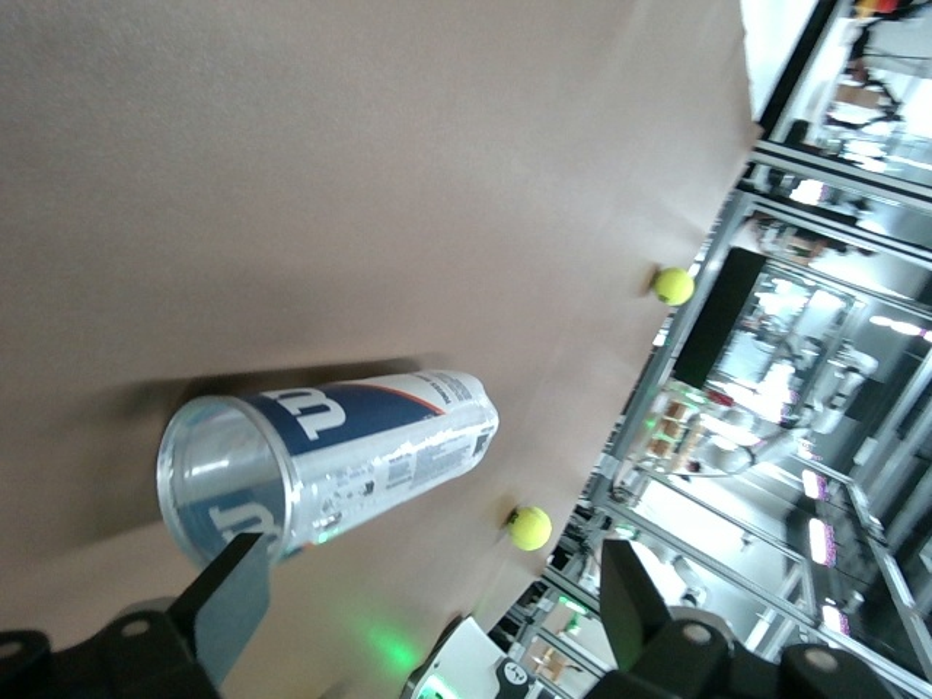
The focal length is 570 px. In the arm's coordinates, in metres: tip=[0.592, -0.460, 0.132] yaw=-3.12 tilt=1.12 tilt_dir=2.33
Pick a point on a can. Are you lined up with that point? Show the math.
Can: at (296, 465)
Spot straight below the gripper: (155, 368)
Error right in the image ≈ 0.009 m
Error up in the image ≈ -0.027 m
Image right, in the arm's axes = (cos(yaw), sin(yaw)) = (cos(-3.12), sin(-3.12)) = (-1.000, -0.022)
Image up, in the arm's axes = (-sin(yaw), cos(yaw)) = (0.022, -1.000)
Move = error right * image right + error up * image up = 0.009 * (-1.000, -0.022) + (-0.027) * (0.022, -1.000) = (-0.010, 0.027) m
Target = tip + move = (0.592, -0.460) + (-0.010, 0.027) = (0.582, -0.433) m
Distance to move = sqrt((-0.010)^2 + 0.027^2) = 0.029 m
Lined up (within 0.02 m)? 0.029 >= 0.02, so no
